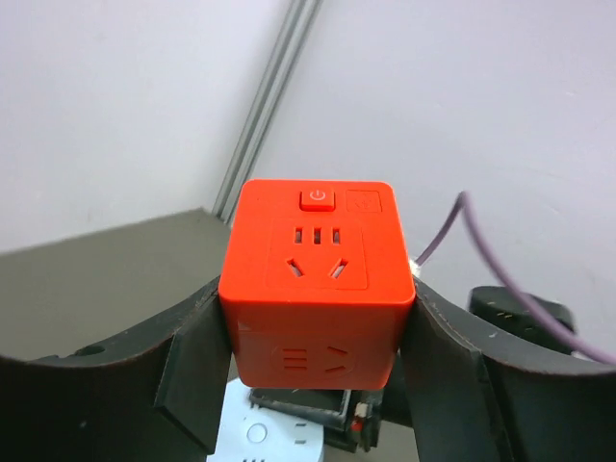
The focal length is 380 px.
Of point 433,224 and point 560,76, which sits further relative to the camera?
point 433,224

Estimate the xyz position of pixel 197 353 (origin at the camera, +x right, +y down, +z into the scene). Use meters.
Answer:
(-0.030, 0.032, 0.098)

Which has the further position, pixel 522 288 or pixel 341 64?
pixel 341 64

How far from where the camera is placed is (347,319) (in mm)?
110

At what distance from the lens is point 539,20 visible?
0.432 metres

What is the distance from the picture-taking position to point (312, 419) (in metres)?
0.304

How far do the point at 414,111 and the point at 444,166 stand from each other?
0.087 m

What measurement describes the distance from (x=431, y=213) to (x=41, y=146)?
0.469 metres

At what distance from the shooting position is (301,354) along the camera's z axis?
0.407 feet

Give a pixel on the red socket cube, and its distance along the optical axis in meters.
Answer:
[318, 279], 0.110 meters

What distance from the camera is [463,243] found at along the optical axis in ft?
1.733

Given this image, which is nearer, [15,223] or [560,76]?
[15,223]

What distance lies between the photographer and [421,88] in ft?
1.672

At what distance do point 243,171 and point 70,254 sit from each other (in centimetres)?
30.6

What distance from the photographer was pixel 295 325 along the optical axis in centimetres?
11.3

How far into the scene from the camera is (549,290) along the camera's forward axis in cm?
49.3

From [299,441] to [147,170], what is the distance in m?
0.374

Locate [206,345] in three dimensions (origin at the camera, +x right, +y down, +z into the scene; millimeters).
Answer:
(-30, 32, 105)
